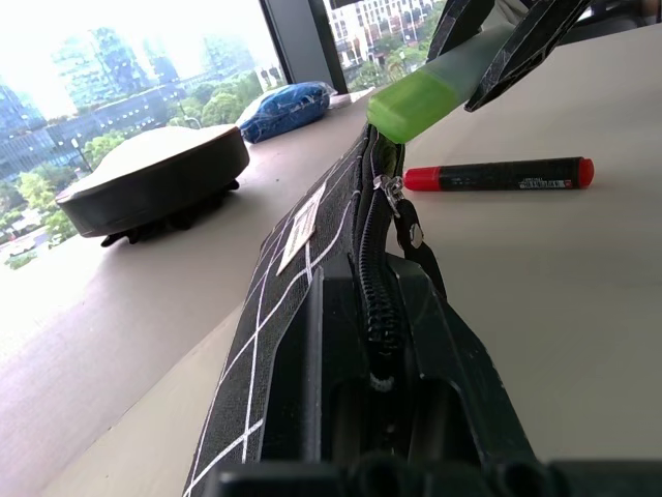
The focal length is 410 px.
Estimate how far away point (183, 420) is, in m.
0.181
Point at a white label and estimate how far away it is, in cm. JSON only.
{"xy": [302, 230], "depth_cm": 15.9}
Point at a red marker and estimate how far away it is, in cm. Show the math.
Location: (571, 173)
Opposite edges: (499, 163), (499, 190)
Span in pixels = 190 - 163 = 27 px
Actual span ≈ 1.6 cm
Distance from the camera = focal length · actual span / span in pixels = 410 · 1.6 / 27 = 24.3 cm
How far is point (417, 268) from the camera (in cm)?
8.2
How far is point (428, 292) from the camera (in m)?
0.075
